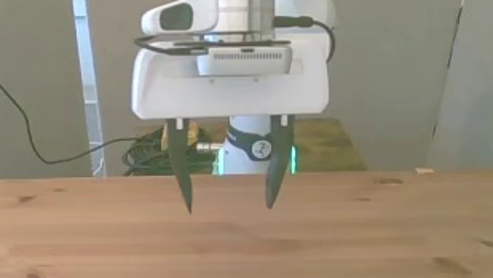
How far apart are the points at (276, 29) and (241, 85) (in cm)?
6.7
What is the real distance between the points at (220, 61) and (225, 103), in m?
0.040
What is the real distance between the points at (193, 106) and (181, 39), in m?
0.065
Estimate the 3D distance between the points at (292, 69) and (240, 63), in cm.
5.4
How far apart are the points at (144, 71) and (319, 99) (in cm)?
17.9
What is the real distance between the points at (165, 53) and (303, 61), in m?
0.139
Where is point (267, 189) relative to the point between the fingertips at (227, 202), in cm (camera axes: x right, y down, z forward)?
4.1, -1.3, -0.7
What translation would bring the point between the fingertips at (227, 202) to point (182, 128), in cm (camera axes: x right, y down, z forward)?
-4.8, -7.3, -3.6
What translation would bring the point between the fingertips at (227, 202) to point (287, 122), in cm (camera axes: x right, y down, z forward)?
5.9, -8.1, -2.6
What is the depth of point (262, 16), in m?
0.589
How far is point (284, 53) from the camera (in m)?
0.618
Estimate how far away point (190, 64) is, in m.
0.613
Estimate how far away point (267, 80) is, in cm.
62.2
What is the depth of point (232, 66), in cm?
61.8
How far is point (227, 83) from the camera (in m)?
0.619
